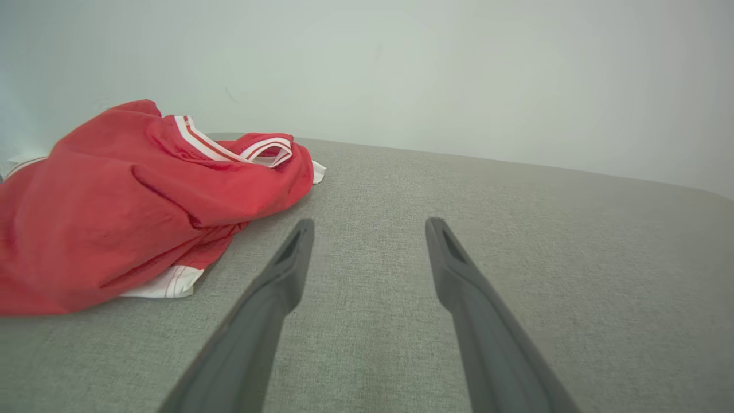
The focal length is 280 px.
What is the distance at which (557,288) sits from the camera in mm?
231

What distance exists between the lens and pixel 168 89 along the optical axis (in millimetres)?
608

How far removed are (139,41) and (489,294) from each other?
813mm

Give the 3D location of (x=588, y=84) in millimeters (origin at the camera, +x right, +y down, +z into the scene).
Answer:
(458, -282, 564)

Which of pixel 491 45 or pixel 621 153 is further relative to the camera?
pixel 621 153

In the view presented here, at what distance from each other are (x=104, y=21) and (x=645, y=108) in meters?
1.173

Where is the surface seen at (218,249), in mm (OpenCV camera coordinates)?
(-124, 26, 228)

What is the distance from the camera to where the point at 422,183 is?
34.8cm

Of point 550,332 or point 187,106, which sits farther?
point 187,106

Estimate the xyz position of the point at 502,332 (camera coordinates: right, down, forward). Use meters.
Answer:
(0.031, 0.026, 0.063)

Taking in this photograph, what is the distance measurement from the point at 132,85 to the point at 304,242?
0.790 metres

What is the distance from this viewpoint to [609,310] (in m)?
0.219

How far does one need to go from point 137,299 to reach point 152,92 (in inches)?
24.95

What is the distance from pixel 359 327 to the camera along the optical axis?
0.192 meters

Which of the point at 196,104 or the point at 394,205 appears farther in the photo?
the point at 196,104

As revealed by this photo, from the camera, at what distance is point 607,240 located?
0.946 feet

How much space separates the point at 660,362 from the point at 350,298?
0.231 metres

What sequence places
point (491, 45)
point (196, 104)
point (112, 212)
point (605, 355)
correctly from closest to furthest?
point (112, 212) < point (605, 355) < point (491, 45) < point (196, 104)

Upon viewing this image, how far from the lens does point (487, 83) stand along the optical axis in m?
0.574

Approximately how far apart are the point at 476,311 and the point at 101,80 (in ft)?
2.949

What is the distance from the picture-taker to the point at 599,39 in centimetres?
52.1

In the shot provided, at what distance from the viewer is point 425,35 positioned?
0.537 m

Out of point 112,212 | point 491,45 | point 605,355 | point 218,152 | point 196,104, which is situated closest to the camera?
point 112,212
